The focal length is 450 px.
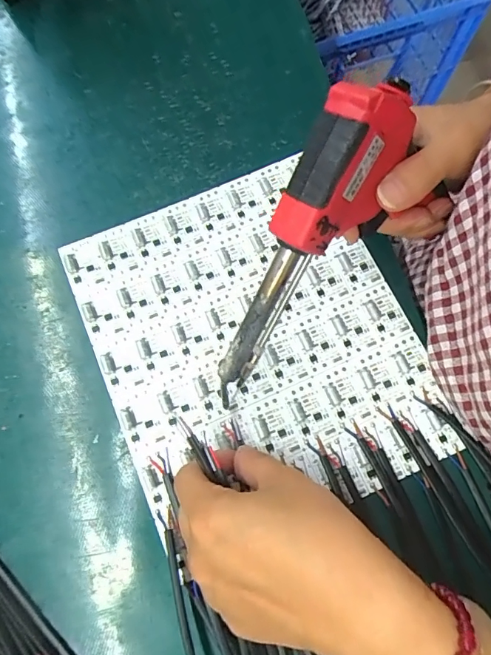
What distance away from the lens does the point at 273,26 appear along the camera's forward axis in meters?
0.392

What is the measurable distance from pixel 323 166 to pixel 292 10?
0.856 feet

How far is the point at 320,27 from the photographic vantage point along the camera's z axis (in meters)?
1.018

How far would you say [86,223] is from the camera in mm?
342

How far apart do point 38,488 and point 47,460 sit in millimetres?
17

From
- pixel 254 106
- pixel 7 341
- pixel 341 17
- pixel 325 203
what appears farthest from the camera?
pixel 341 17

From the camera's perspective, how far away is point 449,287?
267mm

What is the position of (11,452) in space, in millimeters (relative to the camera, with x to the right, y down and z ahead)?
(-150, 80, 292)

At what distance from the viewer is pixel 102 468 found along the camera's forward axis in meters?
0.289

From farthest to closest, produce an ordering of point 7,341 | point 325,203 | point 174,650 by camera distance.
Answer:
point 7,341
point 174,650
point 325,203

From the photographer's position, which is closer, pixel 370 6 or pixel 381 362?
pixel 381 362

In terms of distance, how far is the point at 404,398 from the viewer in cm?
29.7

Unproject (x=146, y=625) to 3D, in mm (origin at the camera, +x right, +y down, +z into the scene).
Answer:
(-58, 173, 264)

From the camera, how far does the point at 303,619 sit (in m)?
0.189

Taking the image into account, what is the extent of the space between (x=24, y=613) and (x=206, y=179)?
0.309 m

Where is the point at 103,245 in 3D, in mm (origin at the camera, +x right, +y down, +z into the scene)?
(-103, -60, 330)

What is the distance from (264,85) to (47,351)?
0.894 feet

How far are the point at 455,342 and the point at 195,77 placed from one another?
29.4 centimetres

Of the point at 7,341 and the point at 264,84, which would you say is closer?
the point at 7,341

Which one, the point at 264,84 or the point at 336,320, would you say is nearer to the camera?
the point at 336,320

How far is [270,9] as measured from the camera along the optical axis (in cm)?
39.9

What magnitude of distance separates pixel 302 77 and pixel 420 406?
0.920ft

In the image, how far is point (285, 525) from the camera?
7.73 inches
